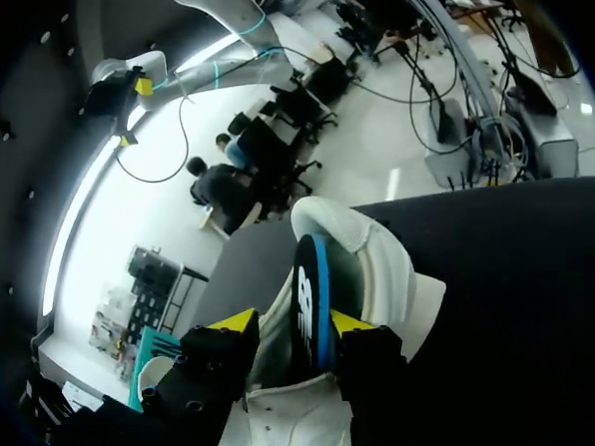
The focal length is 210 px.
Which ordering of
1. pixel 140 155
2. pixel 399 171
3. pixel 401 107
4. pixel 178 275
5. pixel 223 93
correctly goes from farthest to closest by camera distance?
pixel 223 93
pixel 140 155
pixel 178 275
pixel 401 107
pixel 399 171

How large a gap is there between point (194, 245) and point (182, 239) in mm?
196

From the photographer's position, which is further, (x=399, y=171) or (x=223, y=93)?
(x=223, y=93)

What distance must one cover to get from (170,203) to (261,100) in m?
2.414

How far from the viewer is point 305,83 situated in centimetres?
336.7

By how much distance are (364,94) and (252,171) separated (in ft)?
7.049

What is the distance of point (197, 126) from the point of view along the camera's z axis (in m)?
2.776

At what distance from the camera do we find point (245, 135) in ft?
6.143

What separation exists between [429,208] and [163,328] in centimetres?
332.8

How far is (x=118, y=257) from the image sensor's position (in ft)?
6.780

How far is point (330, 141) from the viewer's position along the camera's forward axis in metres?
2.629

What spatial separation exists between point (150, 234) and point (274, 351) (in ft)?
9.773

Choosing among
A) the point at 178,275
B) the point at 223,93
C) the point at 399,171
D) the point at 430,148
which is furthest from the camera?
the point at 223,93

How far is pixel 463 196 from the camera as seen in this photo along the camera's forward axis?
0.150m

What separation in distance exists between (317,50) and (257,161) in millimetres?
2991

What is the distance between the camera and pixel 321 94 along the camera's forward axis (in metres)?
3.556

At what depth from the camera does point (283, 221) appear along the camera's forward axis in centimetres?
44.6

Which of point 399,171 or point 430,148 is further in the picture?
point 399,171

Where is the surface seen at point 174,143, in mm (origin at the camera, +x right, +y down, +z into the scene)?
(-1827, -1211, 2598)

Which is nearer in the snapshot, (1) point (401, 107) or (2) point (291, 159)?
(1) point (401, 107)

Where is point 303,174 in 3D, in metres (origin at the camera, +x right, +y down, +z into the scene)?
(0.086, -0.640, 2.711)

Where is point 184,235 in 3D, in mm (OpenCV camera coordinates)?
(-1577, 170, 2636)

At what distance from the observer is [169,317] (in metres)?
2.385
